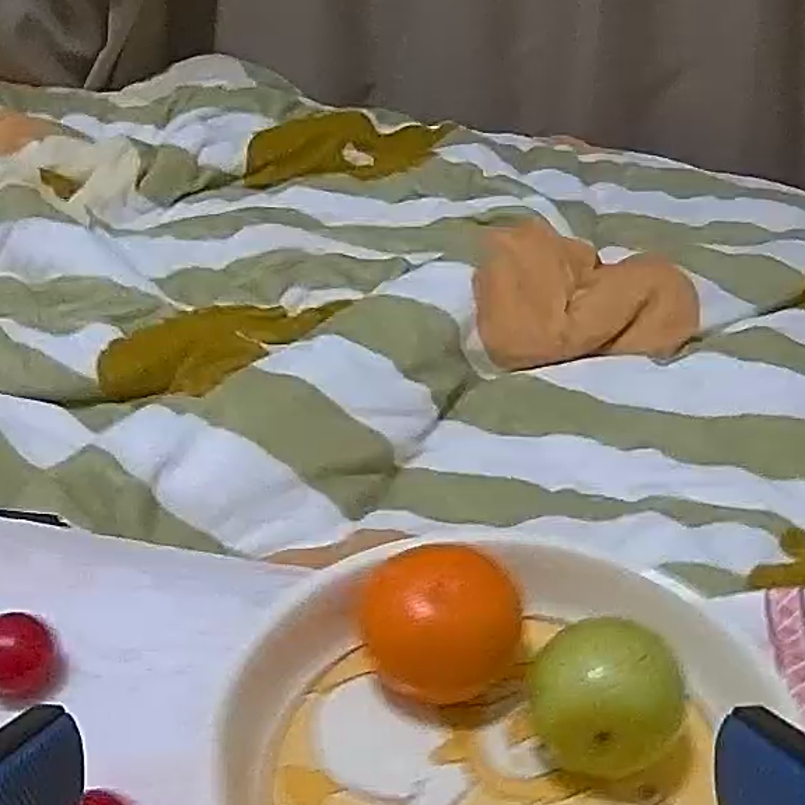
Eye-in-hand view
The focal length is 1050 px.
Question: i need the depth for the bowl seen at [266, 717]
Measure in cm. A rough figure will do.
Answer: The bowl seen at [266, 717] appears at a camera distance of 35 centimetres.

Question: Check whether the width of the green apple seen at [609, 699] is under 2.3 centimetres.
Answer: no

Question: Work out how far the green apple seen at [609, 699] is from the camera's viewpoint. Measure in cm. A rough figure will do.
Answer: The green apple seen at [609, 699] sits 32 centimetres from the camera.

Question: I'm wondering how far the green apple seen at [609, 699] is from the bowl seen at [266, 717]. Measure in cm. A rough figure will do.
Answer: The bowl seen at [266, 717] and the green apple seen at [609, 699] are 12 centimetres apart.

